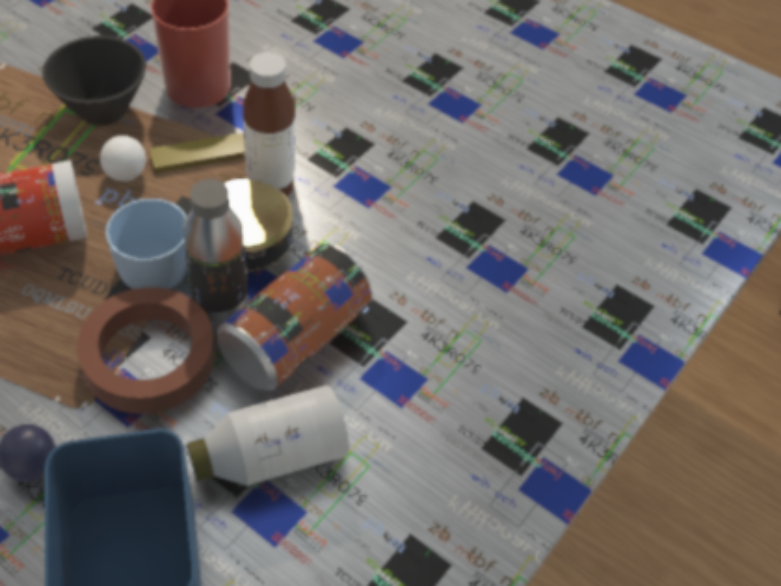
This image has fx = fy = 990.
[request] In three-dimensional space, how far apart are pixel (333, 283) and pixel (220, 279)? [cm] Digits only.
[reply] 9
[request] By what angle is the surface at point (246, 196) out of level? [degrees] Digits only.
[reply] 0
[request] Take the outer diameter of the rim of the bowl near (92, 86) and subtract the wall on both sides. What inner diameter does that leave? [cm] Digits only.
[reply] 9
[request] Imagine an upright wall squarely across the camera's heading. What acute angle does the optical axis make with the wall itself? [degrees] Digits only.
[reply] 38
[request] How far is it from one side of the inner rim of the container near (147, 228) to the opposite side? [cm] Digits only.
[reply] 7
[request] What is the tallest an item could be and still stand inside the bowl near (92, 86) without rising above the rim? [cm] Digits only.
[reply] 5
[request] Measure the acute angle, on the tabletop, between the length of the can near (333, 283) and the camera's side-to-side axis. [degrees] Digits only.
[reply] 50
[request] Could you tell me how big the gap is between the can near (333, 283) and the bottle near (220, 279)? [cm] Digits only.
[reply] 2
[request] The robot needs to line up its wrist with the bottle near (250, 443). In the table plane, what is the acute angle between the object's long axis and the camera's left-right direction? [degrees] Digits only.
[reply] 21
